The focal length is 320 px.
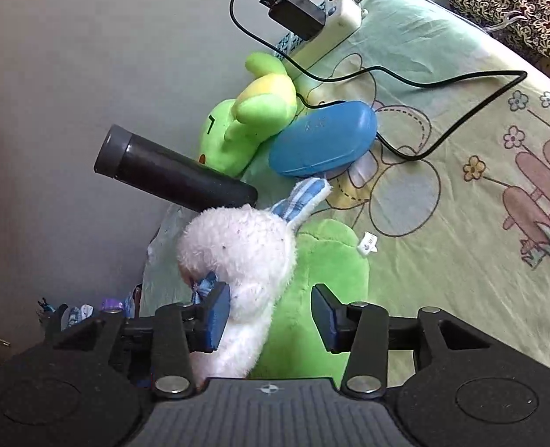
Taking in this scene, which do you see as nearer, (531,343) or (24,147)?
(531,343)

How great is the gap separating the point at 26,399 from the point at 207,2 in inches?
21.49

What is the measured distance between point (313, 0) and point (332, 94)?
22.5cm

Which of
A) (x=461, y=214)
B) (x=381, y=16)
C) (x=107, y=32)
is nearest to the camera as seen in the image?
(x=461, y=214)

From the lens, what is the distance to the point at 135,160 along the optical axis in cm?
33.5

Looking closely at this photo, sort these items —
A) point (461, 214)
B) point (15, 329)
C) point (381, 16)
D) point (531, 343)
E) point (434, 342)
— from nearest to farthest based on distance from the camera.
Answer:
1. point (434, 342)
2. point (531, 343)
3. point (461, 214)
4. point (381, 16)
5. point (15, 329)

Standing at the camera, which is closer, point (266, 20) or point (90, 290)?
point (266, 20)

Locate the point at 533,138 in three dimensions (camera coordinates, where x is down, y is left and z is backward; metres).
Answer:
(-0.051, -0.163, -0.153)

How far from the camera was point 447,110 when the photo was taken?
21.8 cm

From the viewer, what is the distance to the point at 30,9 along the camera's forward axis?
349 mm

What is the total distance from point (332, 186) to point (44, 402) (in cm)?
28.7

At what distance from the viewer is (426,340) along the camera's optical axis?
0.234 ft

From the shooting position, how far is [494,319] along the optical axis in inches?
5.79

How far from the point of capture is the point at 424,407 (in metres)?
0.049

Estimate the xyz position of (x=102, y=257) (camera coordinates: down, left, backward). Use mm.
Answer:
(103, 499, -854)

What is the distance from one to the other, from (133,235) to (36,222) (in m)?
0.293

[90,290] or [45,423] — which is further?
[90,290]

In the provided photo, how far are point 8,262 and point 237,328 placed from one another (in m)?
1.102

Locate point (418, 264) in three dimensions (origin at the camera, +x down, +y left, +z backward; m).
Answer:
(0.028, -0.096, -0.203)

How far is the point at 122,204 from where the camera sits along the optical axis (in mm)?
719

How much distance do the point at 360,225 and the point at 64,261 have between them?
3.068 ft

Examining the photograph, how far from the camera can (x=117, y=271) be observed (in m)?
0.911

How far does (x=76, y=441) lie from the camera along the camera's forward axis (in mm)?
37
